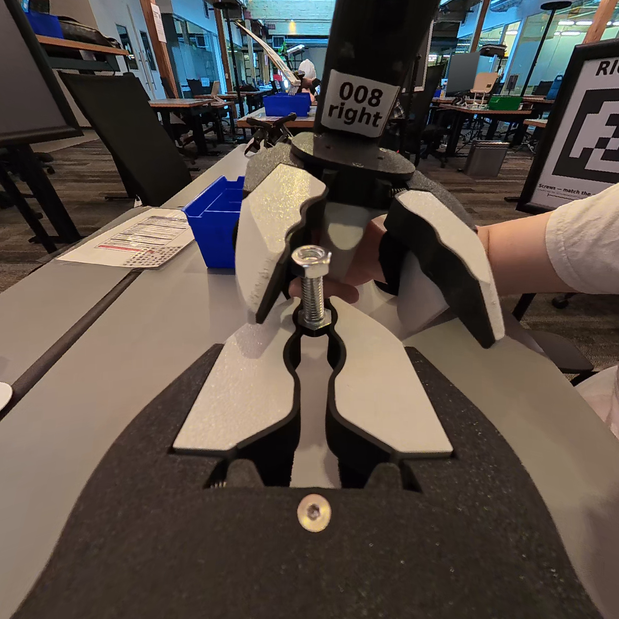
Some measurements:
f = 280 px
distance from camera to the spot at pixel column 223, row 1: 484.3 cm
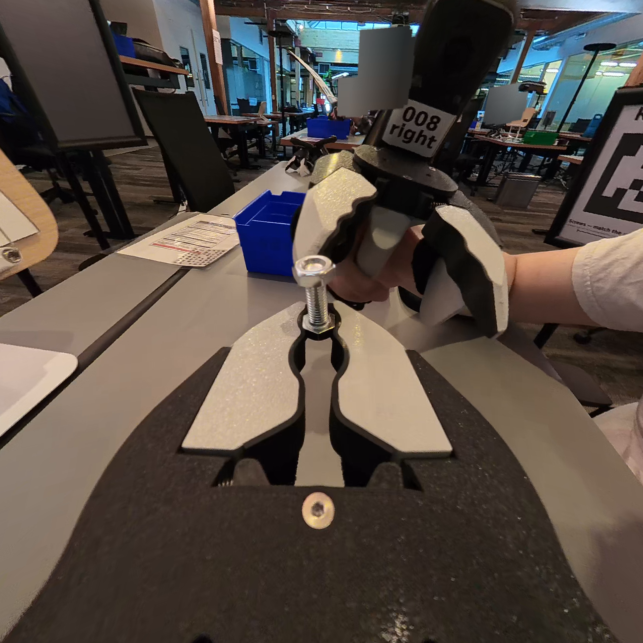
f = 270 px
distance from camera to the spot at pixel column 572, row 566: 19.8 cm
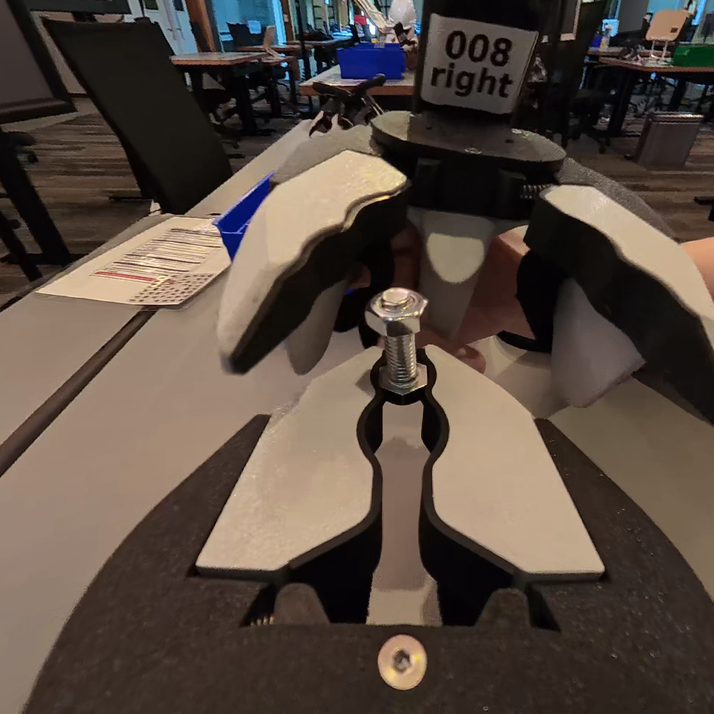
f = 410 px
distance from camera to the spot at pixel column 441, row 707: 4.3 cm
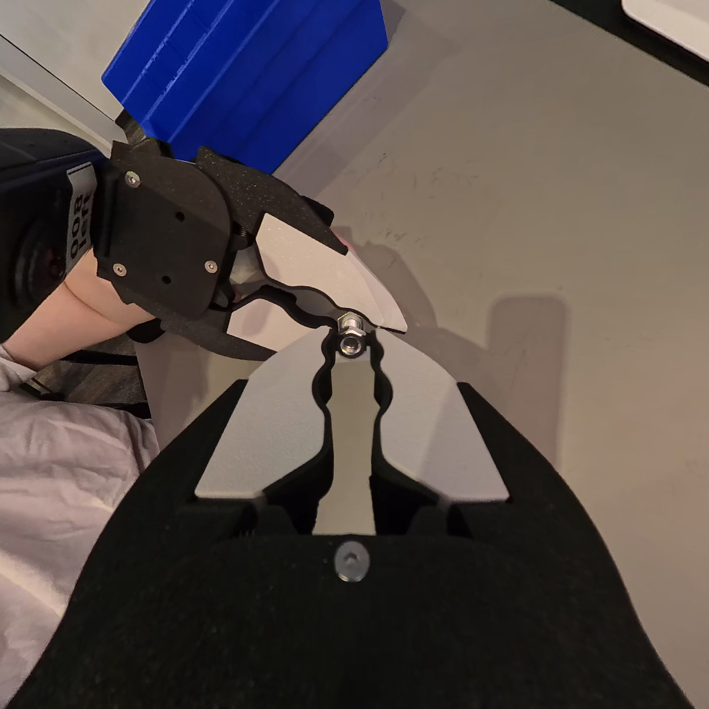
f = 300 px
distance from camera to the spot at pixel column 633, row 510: 17.8 cm
